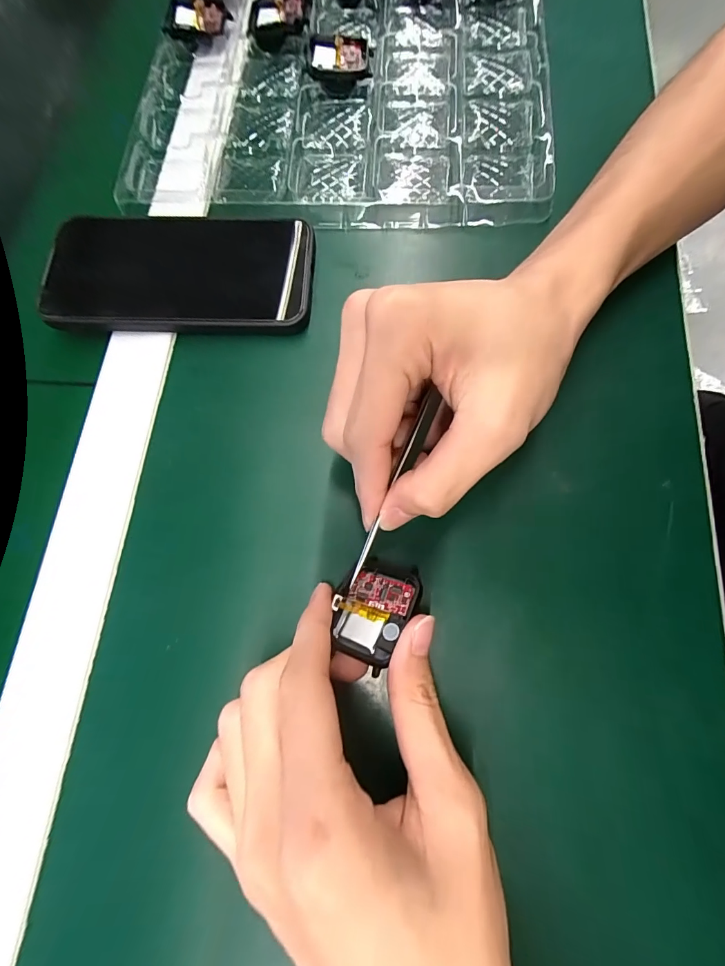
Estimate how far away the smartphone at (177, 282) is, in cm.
23.6
